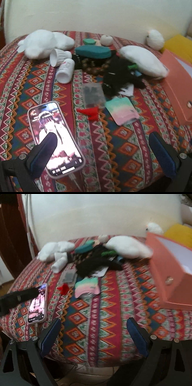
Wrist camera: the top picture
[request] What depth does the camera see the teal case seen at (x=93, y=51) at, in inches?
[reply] Approximately 9.5 in.
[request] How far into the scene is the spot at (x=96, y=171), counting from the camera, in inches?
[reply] About 4.7 in.
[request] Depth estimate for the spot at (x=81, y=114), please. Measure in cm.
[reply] Close to 18.1 cm.
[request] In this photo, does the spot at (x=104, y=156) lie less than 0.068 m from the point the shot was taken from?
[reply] no
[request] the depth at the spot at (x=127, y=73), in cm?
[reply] Depth: 23.8 cm.
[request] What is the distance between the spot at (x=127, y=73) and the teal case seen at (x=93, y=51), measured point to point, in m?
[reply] The distance is about 0.112 m.
